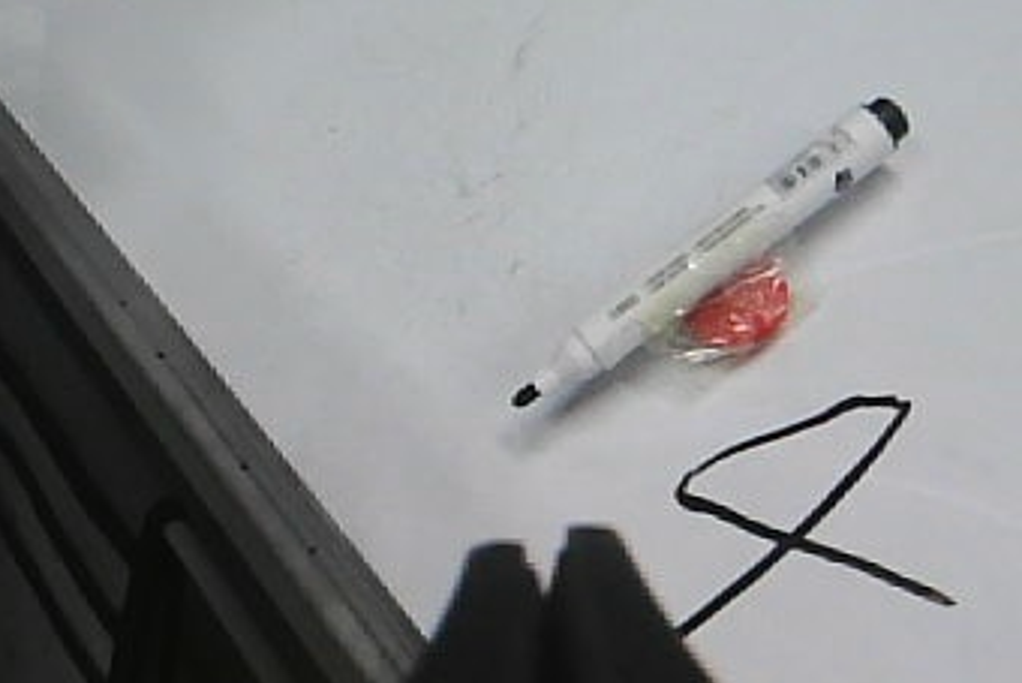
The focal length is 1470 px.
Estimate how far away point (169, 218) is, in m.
0.524
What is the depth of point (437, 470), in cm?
41.5
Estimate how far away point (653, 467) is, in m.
0.391
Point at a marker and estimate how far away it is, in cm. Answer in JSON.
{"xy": [861, 139], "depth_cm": 40.6}
